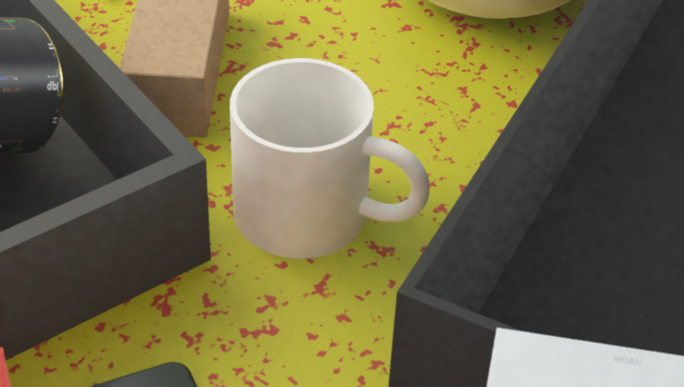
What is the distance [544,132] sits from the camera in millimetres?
725

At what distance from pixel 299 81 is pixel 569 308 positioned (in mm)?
191

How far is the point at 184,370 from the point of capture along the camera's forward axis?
0.69m

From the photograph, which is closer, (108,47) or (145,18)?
(145,18)

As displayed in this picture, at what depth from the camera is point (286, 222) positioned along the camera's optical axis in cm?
74.2

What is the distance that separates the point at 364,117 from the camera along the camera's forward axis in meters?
0.75

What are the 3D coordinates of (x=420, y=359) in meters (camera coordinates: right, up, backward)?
(0.034, -0.073, -0.607)

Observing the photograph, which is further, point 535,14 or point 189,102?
point 535,14

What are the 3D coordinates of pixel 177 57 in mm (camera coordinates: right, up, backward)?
(-96, 79, -807)

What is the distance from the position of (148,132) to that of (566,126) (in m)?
0.23

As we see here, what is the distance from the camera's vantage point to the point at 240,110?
75.0 centimetres

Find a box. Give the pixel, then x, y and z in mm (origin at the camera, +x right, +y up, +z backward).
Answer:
(177, 58), at (-95, 78, -807)

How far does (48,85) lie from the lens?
732 millimetres

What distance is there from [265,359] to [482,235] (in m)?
0.13

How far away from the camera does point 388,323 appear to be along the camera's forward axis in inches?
28.73

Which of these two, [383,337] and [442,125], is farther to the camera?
[442,125]

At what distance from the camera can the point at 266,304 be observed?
0.74 meters

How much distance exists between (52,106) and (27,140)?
2.4 centimetres
